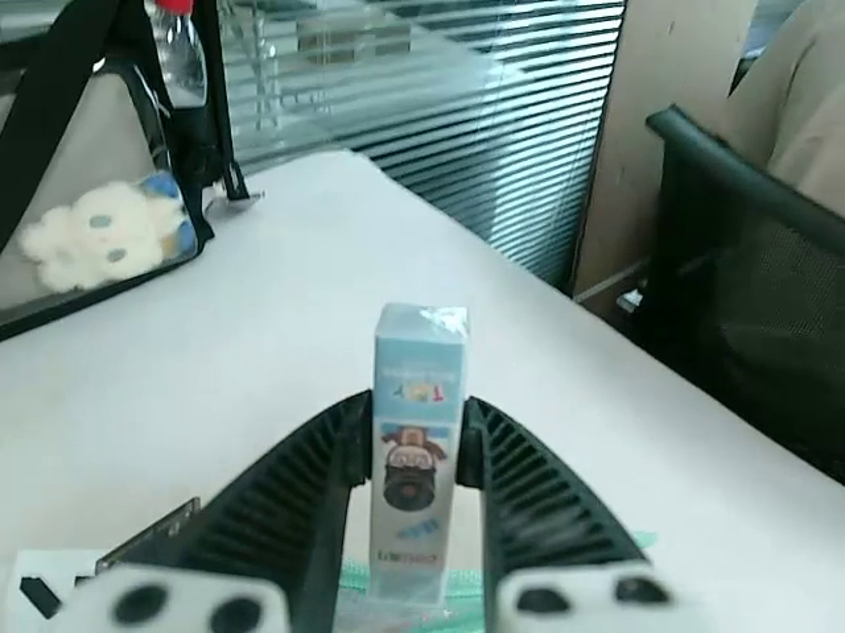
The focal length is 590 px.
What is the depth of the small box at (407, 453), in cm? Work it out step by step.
Physical size: about 1.8 cm
Edge pixels: (372, 451), (457, 456)
Apparent size = sqrt((457 - 372)^2 + (456 - 451)^2) = 85 px
Depth = focal length * physical size / apparent size = 590 * 1.8 / 85 = 12.5 cm
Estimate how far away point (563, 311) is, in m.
0.60
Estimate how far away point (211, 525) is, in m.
0.09
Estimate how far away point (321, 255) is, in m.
0.64
